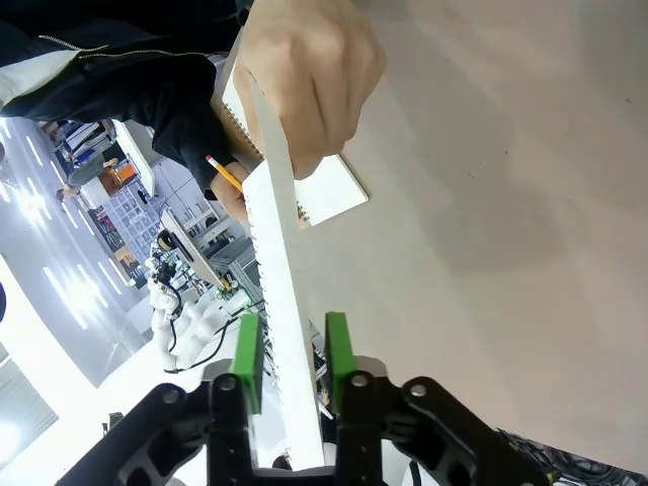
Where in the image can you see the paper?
(278, 252)

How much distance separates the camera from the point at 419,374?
1.747 ft

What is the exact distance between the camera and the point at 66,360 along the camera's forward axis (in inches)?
124.36

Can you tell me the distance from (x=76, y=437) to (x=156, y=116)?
413.5cm

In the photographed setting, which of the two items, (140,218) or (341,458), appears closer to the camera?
(341,458)

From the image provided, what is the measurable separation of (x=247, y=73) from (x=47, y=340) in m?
4.23

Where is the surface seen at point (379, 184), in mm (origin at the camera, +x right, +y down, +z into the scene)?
(49, -60, 325)

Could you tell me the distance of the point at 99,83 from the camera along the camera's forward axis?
16.76 inches

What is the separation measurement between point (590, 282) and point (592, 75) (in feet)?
0.45

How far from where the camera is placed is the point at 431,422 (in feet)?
0.28

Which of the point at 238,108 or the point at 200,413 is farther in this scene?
the point at 238,108

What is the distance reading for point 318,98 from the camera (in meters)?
0.15

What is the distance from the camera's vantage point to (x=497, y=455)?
7.2 cm

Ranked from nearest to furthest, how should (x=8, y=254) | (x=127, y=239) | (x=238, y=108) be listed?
(x=238, y=108) < (x=8, y=254) < (x=127, y=239)

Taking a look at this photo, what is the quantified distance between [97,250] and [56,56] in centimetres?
588.1

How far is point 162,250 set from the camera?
273.7 centimetres

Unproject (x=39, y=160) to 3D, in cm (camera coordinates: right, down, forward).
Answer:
(-425.6, -136.6, 419.9)

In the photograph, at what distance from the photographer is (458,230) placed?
0.920 ft
